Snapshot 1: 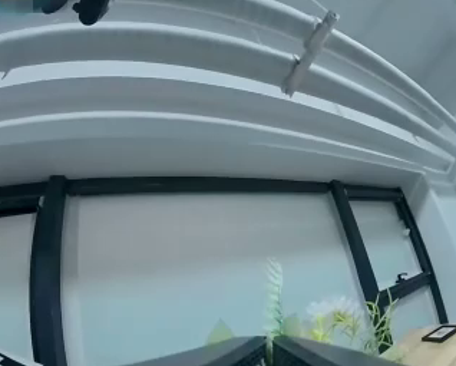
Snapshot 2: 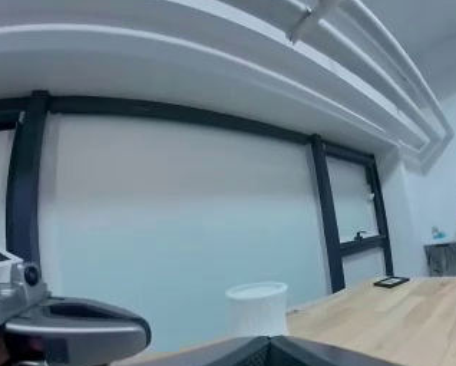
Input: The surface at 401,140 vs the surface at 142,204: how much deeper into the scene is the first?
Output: 38.7 inches.
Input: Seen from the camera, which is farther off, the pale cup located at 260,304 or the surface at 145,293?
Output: The surface at 145,293.
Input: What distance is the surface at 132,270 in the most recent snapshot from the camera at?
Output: 34.5 inches.
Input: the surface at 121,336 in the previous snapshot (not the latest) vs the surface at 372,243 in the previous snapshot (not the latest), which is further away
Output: The surface at 372,243 in the previous snapshot (not the latest).
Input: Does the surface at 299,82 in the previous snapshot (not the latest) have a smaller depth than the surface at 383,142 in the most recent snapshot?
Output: Yes.
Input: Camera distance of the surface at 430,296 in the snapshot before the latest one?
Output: 45.9 inches.
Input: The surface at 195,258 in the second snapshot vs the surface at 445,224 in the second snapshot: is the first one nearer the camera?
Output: Yes.
